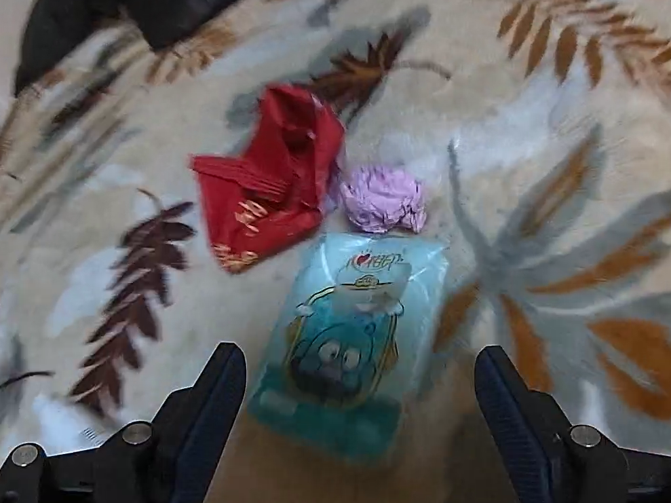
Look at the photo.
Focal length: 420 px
> Measure the light-blue packet for me, longest side.
77 millimetres
> Depth reading at the red wrapper?
174 millimetres
